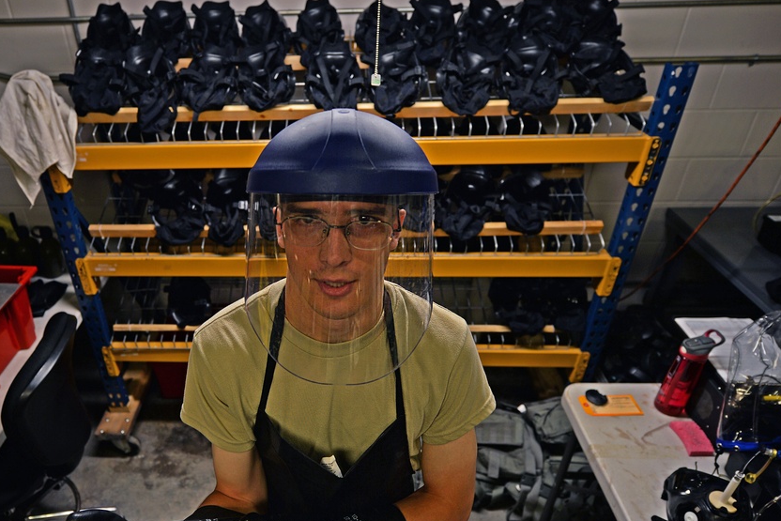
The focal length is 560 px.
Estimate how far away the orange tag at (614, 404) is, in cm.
194.6
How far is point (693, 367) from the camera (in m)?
1.842
